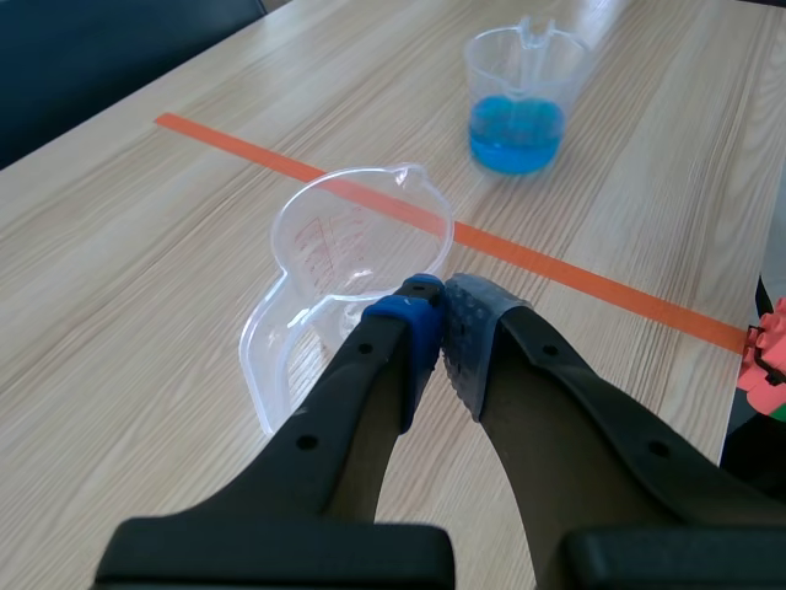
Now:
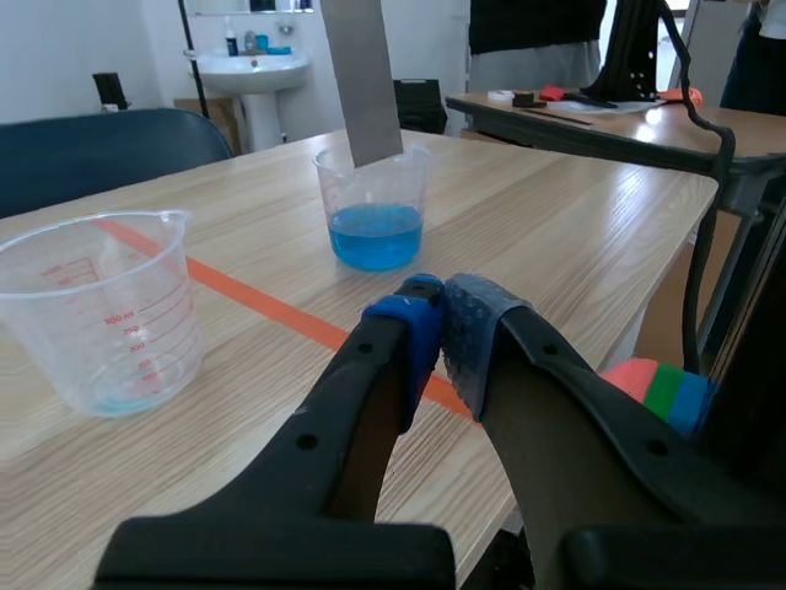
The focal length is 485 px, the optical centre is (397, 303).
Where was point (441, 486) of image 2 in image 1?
[680, 392]
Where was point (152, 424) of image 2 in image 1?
hidden
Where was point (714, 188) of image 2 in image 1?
out of view
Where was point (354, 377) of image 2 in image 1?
on the gripper
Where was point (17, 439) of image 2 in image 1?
[306, 391]
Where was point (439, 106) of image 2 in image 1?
out of view
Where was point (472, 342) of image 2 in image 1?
on the gripper
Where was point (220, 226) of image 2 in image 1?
[323, 123]
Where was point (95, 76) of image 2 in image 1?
out of view
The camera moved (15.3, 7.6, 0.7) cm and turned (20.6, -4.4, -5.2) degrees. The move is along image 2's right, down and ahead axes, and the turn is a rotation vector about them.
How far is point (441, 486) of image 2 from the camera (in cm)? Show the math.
Same point in image 1: (680, 392)
Lens distortion: small
Without the rotation = (680, 392) rotated by (-20.6, 4.4, 5.2) degrees = (765, 641)
Shift in x = 765 - 441 = 324 px
Pixels from centre = 765 - 397 = 368 px
Depth = (focal length * move right - pixels from centre * move ahead) / shift = (485 * 15.3 - 368 * 0.7) / 324 = (7420.5 - 257.6) / 324 = 7162.9 / 324 = 22.1 cm
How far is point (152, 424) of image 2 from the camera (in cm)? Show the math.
Same point in image 1: hidden, so can't triangulate
Depth by eye ~ 25.2 cm
